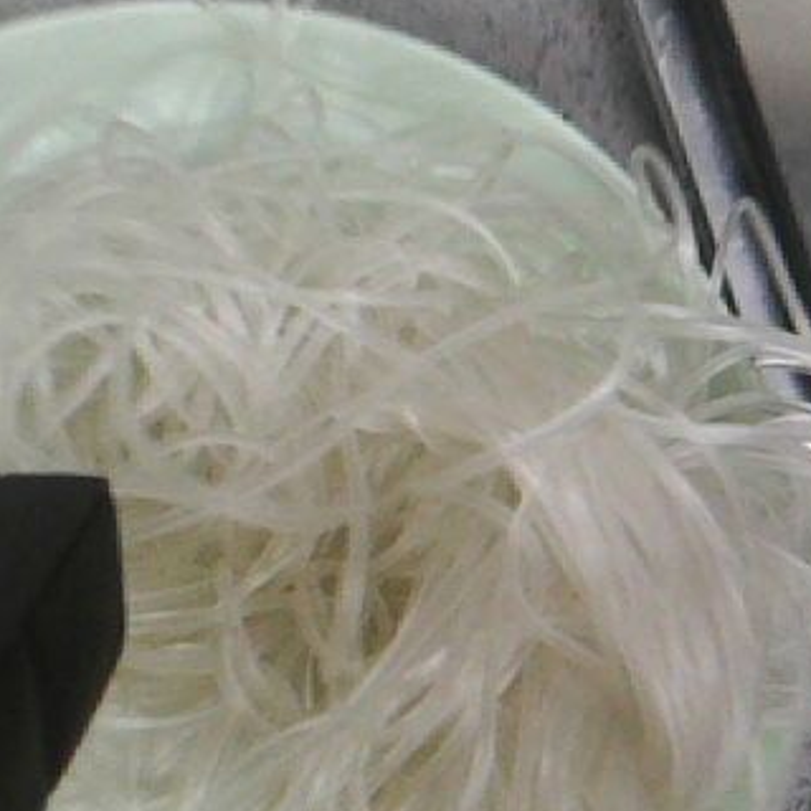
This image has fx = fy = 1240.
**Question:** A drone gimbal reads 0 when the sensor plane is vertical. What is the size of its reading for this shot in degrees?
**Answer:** 81

